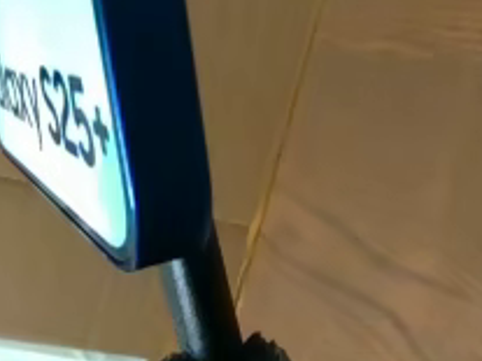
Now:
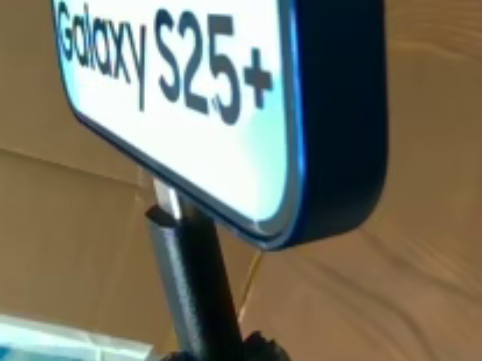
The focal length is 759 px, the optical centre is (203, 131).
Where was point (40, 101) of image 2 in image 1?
hidden
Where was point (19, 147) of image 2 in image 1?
[2, 170]
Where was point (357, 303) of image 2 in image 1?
[343, 304]
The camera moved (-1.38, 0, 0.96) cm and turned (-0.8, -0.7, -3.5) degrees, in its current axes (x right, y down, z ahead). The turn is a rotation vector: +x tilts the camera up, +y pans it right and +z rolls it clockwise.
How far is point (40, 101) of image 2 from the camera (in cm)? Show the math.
Same point in image 1: hidden, so can't triangulate
Estimated depth: about 92.1 cm
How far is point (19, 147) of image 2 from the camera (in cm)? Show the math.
Same point in image 1: (2, 170)
Lens distortion: small
With the camera's turn undone = (2, 170) rotated by (0.8, 0.7, 3.5) degrees = (10, 147)
Disparity in x = 10 - 19 = -9 px, too small to triangulate
Estimated depth: about 92.6 cm
